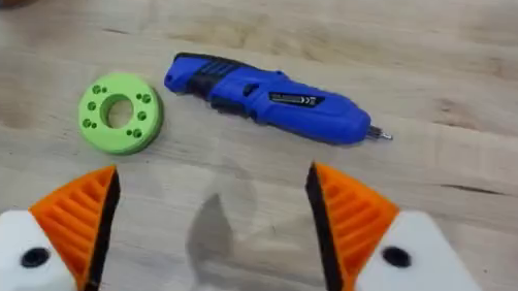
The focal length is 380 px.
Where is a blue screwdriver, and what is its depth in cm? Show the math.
Pixel: (255, 93)
Edge pixels: (170, 68), (382, 130)
Size in pixels = sqrt((382 - 170)^2 + (130 - 68)^2) = 221 px
Physical size ≈ 21.9 cm
Distance from the camera = focal length * physical size / size in pixels = 380 * 21.9 / 221 = 37.7 cm
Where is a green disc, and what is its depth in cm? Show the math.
Pixel: (120, 86)
Edge pixels: (92, 143), (148, 86)
Size in pixels = sqrt((148 - 92)^2 + (143 - 86)^2) = 80 px
Physical size ≈ 8.5 cm
Distance from the camera = focal length * physical size / size in pixels = 380 * 8.5 / 80 = 40.4 cm
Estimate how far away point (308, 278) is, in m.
0.363
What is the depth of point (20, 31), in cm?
46.0
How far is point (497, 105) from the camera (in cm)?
36.9
